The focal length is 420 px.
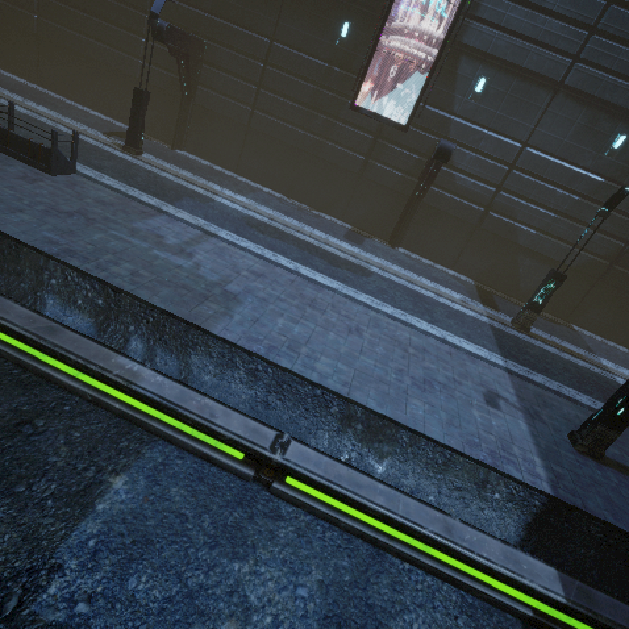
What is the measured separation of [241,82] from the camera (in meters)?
20.5

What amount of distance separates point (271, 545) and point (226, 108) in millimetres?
20433

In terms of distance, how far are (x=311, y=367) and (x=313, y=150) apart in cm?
1504

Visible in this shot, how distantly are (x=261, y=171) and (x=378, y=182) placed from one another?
5949mm

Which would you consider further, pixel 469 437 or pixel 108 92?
pixel 108 92

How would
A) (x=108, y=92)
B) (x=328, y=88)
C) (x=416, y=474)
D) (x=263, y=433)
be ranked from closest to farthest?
(x=263, y=433) → (x=416, y=474) → (x=328, y=88) → (x=108, y=92)

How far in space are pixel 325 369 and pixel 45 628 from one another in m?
6.15

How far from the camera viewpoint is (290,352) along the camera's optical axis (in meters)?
9.00

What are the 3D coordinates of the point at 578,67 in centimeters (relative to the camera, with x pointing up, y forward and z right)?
(946, 1783, 1015)

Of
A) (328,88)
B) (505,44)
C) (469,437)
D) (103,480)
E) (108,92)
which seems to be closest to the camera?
(103,480)

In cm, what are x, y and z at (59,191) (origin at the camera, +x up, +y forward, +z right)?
(343, 1176, -720)

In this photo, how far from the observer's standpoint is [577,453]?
9.98 m

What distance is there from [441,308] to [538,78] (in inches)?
417

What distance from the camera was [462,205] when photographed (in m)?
20.4

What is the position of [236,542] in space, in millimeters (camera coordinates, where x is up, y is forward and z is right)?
(-3377, 5900, -1163)

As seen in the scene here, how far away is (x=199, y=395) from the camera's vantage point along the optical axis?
7.26 meters

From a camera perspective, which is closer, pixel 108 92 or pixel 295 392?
pixel 295 392

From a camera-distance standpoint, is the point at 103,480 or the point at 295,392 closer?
the point at 103,480

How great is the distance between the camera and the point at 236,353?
27.9 feet

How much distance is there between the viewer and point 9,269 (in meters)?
8.66

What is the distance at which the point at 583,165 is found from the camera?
750 inches

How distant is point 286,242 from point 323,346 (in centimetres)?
671

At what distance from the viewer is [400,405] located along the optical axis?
8819 mm
